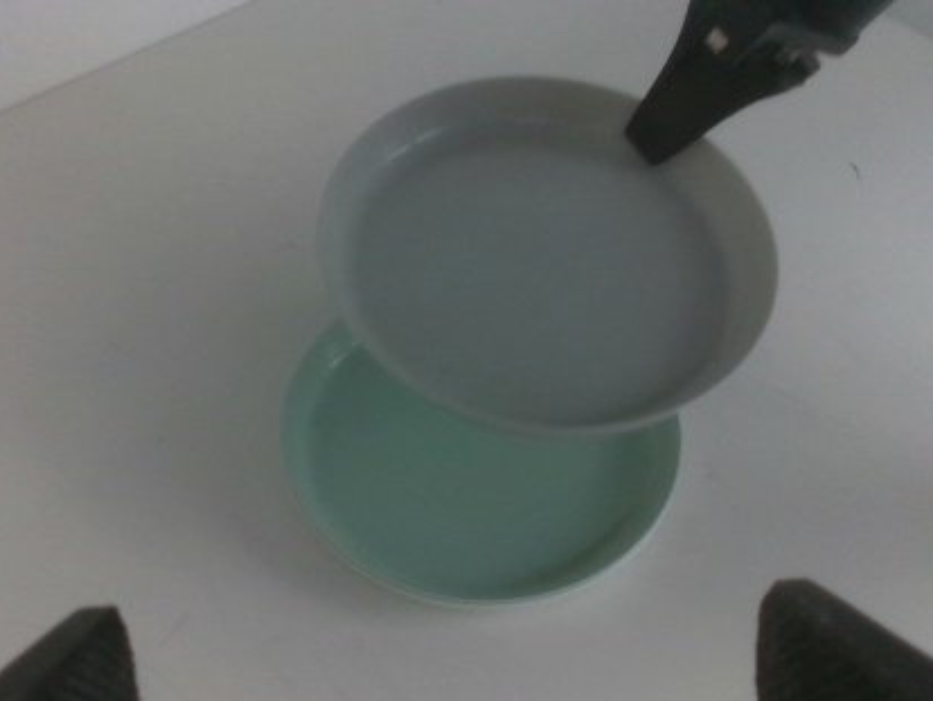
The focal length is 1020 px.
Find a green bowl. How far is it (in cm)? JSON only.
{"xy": [481, 515], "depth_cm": 46.1}
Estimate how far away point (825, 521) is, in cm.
47.3
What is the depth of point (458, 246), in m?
0.438
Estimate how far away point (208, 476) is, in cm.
48.8
